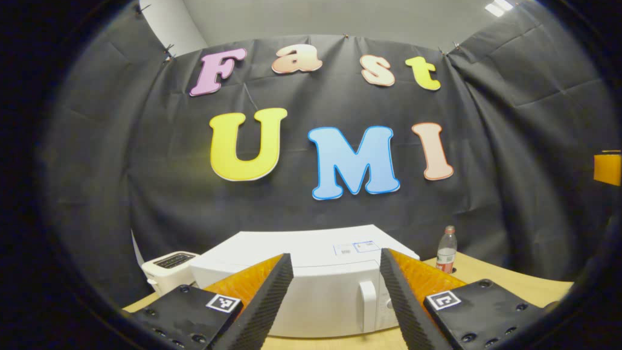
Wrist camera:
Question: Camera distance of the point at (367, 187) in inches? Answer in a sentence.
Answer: In camera coordinates, the point at (367, 187) has a depth of 28.6 inches.

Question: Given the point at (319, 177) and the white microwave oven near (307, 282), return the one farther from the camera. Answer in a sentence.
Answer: Ranking the point at (319, 177) and the white microwave oven near (307, 282) by depth, the farther comes out as the point at (319, 177).

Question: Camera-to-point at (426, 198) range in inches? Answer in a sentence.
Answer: Seen from the camera, the point at (426, 198) lies at a depth of 27.9 inches.

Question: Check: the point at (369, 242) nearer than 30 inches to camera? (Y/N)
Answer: Y

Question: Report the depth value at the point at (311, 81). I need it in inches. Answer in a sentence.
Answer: The point at (311, 81) sits 31.9 inches from the camera.

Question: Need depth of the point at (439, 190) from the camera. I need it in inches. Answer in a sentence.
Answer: From the lens, the point at (439, 190) is about 28.0 inches away.

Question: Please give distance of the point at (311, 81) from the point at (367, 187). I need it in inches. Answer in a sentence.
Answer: Between the point at (311, 81) and the point at (367, 187), the distance is 23.9 inches.

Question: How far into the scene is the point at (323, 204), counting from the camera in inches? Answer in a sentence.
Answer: The point at (323, 204) sits 28.4 inches from the camera.

